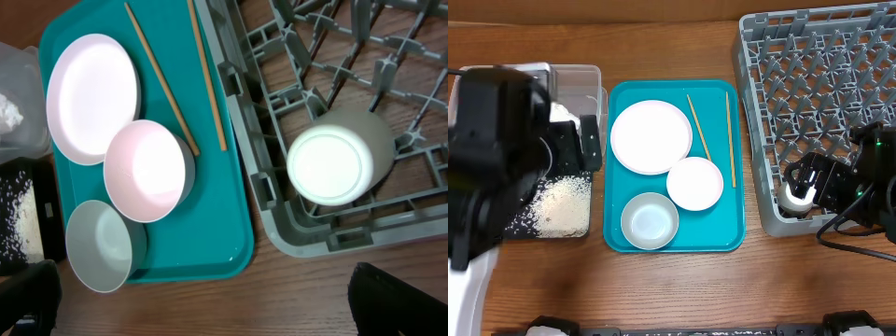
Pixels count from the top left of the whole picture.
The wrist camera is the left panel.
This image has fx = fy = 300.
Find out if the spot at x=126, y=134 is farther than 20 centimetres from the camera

yes

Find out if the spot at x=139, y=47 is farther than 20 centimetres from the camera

yes

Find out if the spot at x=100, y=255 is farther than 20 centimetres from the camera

yes

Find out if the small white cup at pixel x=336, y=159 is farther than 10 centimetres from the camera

yes

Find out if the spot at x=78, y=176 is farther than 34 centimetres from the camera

yes

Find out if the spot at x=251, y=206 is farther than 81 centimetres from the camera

no

